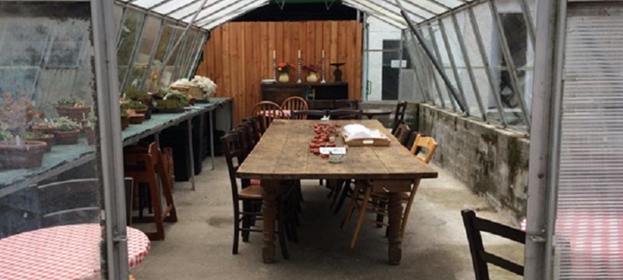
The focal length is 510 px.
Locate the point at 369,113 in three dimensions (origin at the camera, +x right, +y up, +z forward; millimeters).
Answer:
(898, 416, 7871)

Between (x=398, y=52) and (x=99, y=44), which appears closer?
(x=99, y=44)

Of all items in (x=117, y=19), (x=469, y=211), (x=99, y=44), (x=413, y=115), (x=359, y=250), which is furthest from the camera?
(x=413, y=115)

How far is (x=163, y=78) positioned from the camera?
24.4 feet

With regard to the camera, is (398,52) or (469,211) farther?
(398,52)

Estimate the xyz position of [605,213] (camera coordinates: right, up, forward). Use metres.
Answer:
(0.92, -0.23, 1.59)

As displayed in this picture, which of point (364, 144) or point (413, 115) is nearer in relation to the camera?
point (364, 144)

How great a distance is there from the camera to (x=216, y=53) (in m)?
9.72

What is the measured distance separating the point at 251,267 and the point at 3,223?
2276 mm

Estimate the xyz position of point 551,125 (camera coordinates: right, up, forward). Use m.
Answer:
(0.74, 0.04, 1.56)

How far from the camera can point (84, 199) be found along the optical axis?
1.55m

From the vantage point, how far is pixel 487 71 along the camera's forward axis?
528 centimetres

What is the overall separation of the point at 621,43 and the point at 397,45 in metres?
8.14

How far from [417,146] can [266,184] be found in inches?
60.9

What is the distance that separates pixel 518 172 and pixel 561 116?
3215mm

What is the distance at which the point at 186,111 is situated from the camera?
6180 millimetres

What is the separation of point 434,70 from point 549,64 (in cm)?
655

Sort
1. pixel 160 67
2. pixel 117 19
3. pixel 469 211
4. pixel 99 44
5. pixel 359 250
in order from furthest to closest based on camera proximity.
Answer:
pixel 160 67 → pixel 117 19 → pixel 359 250 → pixel 469 211 → pixel 99 44

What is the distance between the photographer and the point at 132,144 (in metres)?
4.19

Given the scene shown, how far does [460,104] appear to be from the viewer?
6559 mm

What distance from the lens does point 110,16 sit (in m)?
1.48

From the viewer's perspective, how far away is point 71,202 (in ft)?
5.11

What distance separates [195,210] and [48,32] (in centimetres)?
380
